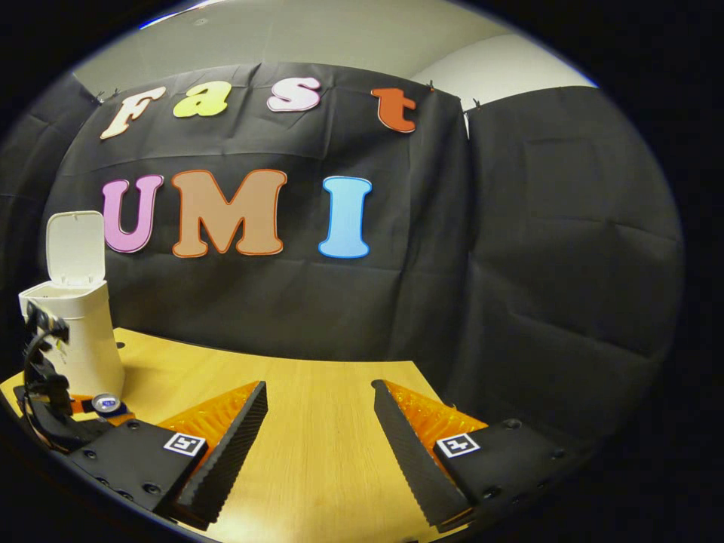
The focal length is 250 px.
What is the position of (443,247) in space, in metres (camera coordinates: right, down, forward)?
(0.276, -0.095, 0.810)

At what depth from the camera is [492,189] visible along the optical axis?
0.779 metres

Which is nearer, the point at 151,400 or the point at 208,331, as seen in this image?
the point at 151,400

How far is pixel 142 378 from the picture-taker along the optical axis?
0.346m

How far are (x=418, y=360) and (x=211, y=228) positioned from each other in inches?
33.01

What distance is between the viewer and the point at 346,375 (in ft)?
1.946

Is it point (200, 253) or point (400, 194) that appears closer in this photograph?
point (200, 253)

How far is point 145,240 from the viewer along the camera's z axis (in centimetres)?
54.9

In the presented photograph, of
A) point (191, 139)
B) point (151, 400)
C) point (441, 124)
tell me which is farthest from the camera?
point (441, 124)

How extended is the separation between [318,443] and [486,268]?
0.768 m

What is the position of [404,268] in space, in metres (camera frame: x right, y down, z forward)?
(0.135, -0.015, 0.776)

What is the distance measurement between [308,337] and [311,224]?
1.259 feet

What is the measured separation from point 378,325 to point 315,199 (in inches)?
18.78

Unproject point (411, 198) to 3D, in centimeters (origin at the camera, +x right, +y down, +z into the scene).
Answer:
(16.5, -26.6, 76.4)

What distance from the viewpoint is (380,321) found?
2.535ft

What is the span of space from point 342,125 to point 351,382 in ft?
2.860

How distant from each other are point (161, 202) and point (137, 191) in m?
0.128

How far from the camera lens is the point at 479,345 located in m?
0.764

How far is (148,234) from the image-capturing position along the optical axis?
0.550 metres

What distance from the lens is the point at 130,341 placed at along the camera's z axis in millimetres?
489

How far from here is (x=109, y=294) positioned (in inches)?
20.20

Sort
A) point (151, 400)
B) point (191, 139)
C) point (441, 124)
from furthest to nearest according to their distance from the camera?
point (441, 124)
point (191, 139)
point (151, 400)

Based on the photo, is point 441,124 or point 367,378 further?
point 441,124
